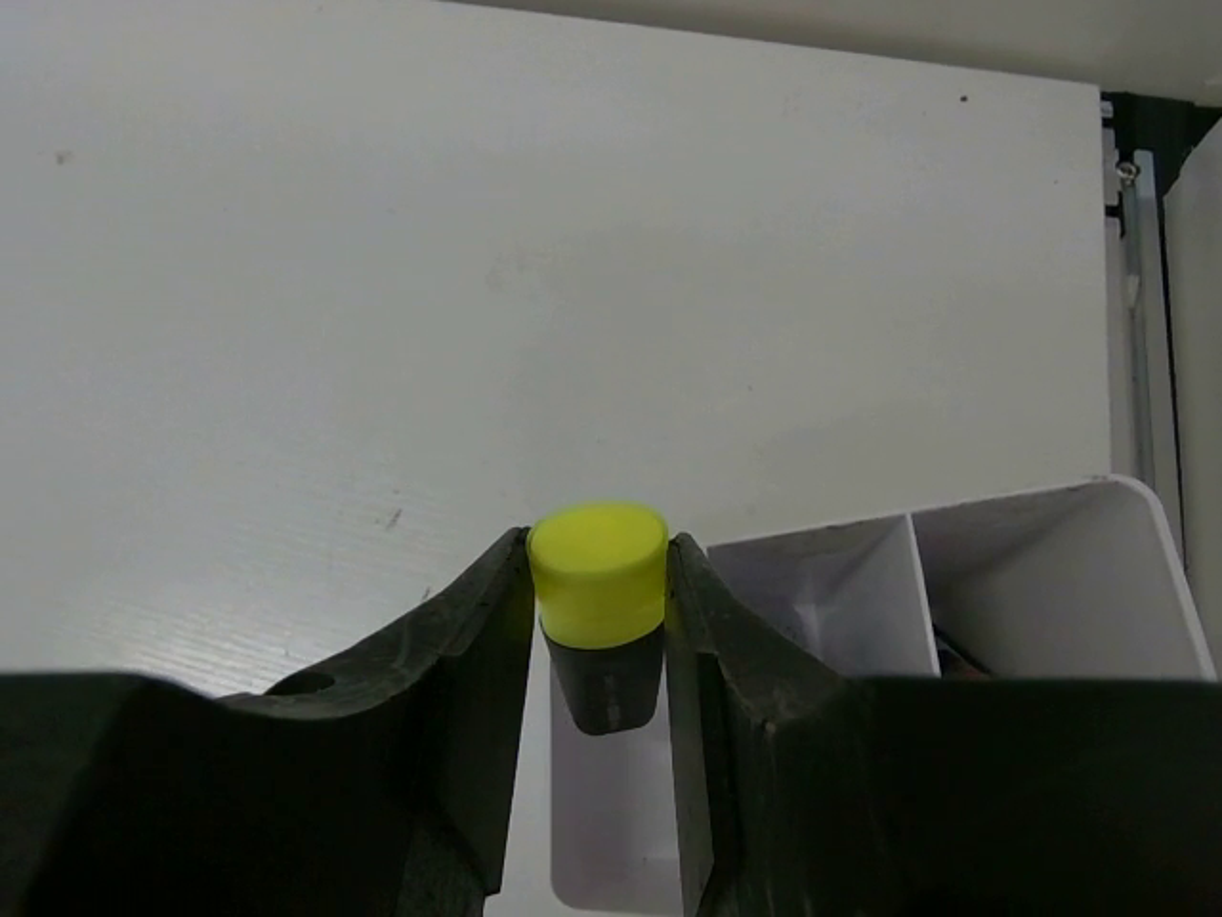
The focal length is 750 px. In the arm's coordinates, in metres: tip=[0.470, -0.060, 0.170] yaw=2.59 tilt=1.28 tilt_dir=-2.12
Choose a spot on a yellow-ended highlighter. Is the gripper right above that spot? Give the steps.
Yellow-ended highlighter: at (596, 553)
Spot straight below the gripper: (598, 549)
Offset right in the image ≈ 0.000 m
Offset up in the image ≈ -0.004 m
Image right, in the arm's axes = (cos(yaw), sin(yaw)) = (cos(2.59), sin(2.59)) = (-0.852, 0.524)
Image up, in the arm's axes = (-sin(yaw), cos(yaw)) = (-0.524, -0.852)
Move = offset right · image right + offset up · image up = 0.000 · (-0.852, 0.524) + (-0.004) · (-0.524, -0.852) = (0.002, 0.003) m
Goal = tip + move = (0.470, -0.060) + (0.002, 0.003) = (0.472, -0.057) m
Length of the move = √(0.002² + 0.003²) = 0.004 m
Lined up (within 0.02 m)? 0.004 < 0.02, so yes
